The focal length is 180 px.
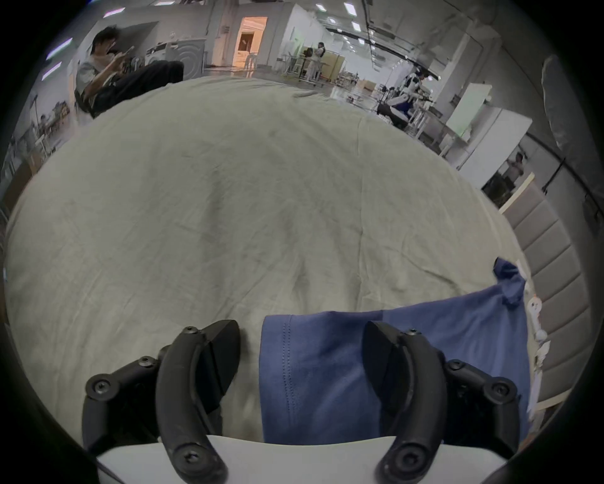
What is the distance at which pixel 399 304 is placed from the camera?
13.6cm

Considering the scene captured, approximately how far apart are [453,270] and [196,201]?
31.0 cm

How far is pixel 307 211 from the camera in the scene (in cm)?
16.6

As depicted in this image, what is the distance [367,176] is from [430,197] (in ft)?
0.51

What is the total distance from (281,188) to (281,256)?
7.7 centimetres

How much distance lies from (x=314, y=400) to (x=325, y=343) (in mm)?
38

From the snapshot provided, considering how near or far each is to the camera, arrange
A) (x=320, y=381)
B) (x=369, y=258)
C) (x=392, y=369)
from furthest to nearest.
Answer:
1. (x=369, y=258)
2. (x=320, y=381)
3. (x=392, y=369)

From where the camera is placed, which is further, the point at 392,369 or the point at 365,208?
the point at 365,208

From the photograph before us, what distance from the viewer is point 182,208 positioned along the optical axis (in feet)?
0.44

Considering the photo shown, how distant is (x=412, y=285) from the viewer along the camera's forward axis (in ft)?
0.49

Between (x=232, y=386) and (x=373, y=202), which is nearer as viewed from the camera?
(x=232, y=386)

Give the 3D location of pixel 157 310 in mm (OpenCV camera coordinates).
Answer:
(-96, 45, 87)

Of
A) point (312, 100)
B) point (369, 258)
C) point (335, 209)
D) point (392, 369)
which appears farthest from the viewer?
point (312, 100)

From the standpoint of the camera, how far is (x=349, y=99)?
3363 millimetres

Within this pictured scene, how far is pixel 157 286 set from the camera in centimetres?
9.5

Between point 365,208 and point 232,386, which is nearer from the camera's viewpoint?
point 232,386

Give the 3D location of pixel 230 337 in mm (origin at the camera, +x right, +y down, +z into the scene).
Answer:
(-43, 57, 93)

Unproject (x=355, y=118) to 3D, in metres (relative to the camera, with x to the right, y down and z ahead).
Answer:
(0.165, -0.385, 0.451)

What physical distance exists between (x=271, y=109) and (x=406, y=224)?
1.139ft

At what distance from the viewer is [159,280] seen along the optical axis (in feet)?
0.32

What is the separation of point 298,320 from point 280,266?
4.1 centimetres

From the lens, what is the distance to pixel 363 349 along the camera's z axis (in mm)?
103

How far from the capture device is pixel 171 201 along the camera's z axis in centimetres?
13.3
